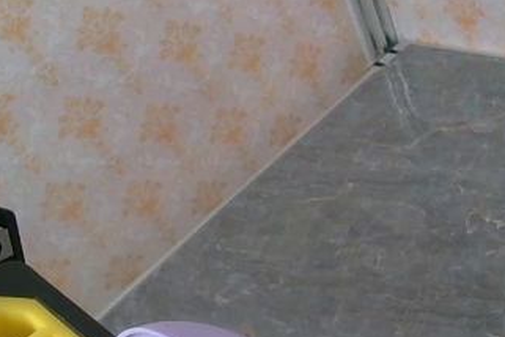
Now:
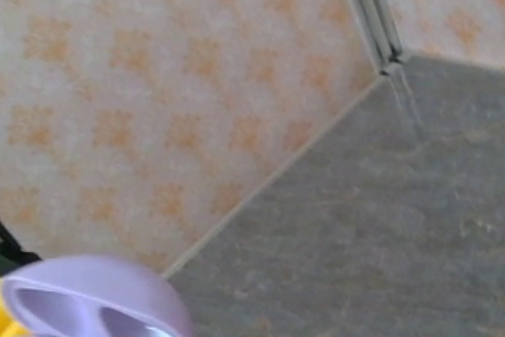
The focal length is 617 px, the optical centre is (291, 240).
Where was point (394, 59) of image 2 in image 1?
[389, 49]
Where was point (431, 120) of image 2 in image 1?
[431, 110]
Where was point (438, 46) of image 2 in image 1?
[436, 34]
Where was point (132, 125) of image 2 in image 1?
[104, 114]
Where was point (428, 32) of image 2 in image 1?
[426, 19]
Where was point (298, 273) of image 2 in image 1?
[285, 276]
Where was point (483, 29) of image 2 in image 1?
[486, 12]
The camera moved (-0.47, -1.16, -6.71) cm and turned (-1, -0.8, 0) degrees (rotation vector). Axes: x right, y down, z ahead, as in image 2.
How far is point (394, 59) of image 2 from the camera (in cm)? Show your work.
Same point in image 1: (389, 49)
Lens distortion: small
Corrected for the turn = (389, 49) rotated by (1, 0.8, 0) degrees = (398, 37)
Shift in y = 37 - 59 = -22 px
Pixels from centre = 37 - 240 = -203 px
Depth = (focal length * move down - pixels from centre * move ahead) / shift = (617 * (-1.16) - (-203) * (-6.71)) / (-22) = (-715.72 - 1362.13) / (-22) = -2077.85 / (-22) = 94.4 cm
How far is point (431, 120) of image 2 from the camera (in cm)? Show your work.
Same point in image 1: (431, 110)
Lens distortion: small
Corrected for the turn = (431, 110) rotated by (1, 0.8, 0) degrees = (441, 98)
Shift in y = 98 - 120 = -22 px
Pixels from centre = 98 - 240 = -142 px
Depth = (focal length * move down - pixels from centre * move ahead) / shift = (617 * (-1.16) - (-142) * (-6.71)) / (-22) = (-715.72 - 952.82) / (-22) = -1668.54 / (-22) = 75.8 cm
